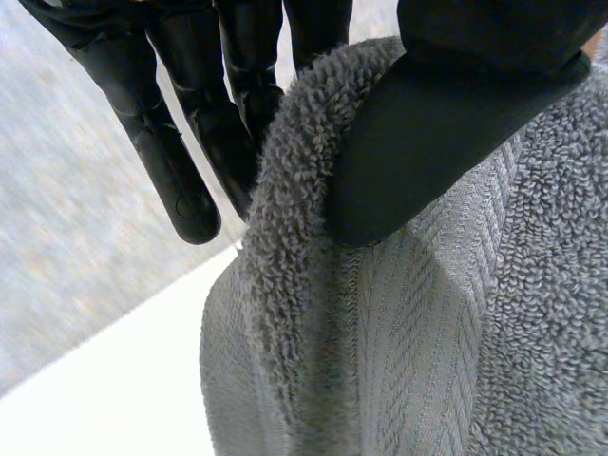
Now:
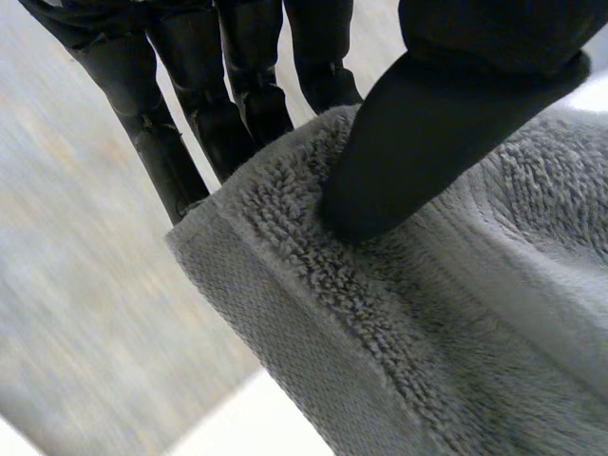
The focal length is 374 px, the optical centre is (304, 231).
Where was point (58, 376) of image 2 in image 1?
out of view
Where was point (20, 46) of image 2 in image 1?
out of view
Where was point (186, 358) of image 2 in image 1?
[27, 310]
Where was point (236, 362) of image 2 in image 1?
[79, 317]
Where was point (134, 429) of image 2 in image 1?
out of view
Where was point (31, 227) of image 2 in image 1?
out of view
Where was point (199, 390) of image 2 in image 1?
[38, 341]
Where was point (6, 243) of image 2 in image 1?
out of view
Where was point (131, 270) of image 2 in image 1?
out of view
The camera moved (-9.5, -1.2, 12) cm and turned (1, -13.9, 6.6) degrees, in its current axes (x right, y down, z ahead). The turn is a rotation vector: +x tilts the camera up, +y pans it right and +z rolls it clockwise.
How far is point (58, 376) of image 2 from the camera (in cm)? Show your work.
Same point in image 1: out of view, so can't triangulate
Depth ~ 51.3 cm
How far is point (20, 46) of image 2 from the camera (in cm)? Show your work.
Same point in image 1: out of view, so can't triangulate
Depth ~ 47.9 cm
